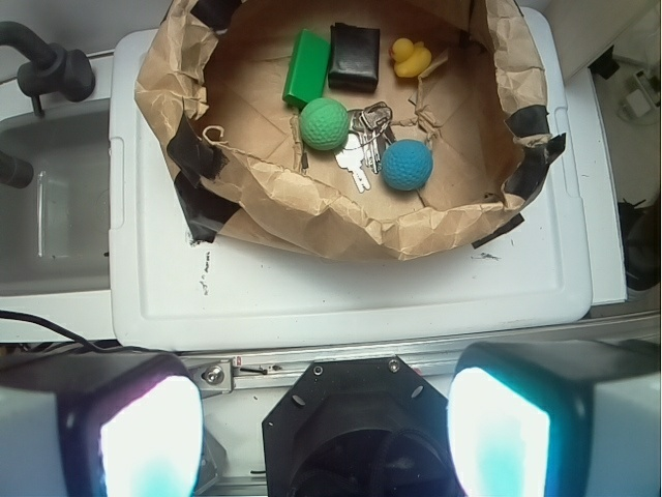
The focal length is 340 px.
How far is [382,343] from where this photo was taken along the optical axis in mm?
283

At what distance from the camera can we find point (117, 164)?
0.955 ft

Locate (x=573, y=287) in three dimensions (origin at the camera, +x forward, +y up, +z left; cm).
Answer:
(28.7, -3.0, -22.8)

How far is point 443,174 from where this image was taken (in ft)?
0.972

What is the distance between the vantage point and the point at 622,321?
28.7 centimetres

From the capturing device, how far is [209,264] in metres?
0.287

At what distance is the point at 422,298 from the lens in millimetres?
287

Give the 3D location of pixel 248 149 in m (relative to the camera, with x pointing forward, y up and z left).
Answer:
(0.300, 0.092, 0.058)

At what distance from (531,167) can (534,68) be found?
64mm

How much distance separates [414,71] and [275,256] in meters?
0.197

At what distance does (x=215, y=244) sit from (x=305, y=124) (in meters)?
0.123

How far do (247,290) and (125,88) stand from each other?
0.215 m

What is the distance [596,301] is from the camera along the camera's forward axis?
0.948 feet

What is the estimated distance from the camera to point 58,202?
0.295 metres

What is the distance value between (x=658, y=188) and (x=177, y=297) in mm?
461

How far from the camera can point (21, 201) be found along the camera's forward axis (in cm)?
29.5

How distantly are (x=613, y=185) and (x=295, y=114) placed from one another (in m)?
0.305

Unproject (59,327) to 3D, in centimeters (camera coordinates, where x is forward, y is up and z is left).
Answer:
(27.9, -6.4, 21.9)
